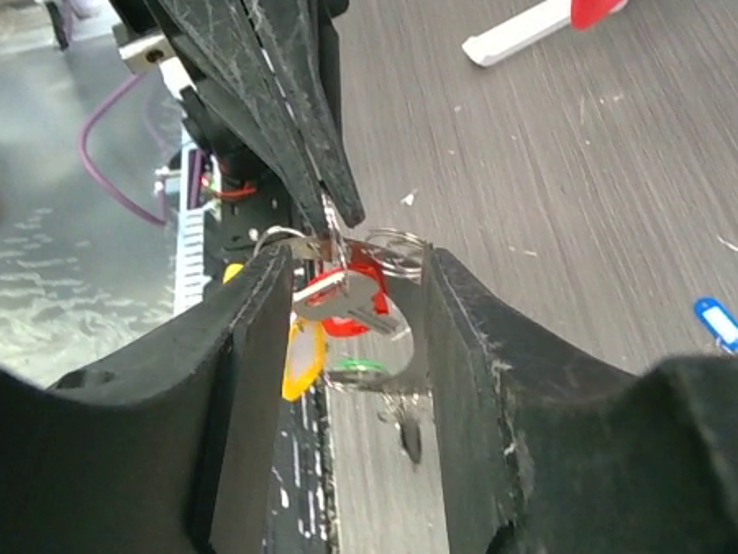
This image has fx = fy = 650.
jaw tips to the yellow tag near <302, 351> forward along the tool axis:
0.6 centimetres
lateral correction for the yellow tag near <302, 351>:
Left: 1.7 centimetres
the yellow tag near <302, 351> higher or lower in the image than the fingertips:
Lower
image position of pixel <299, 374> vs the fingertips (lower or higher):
Lower
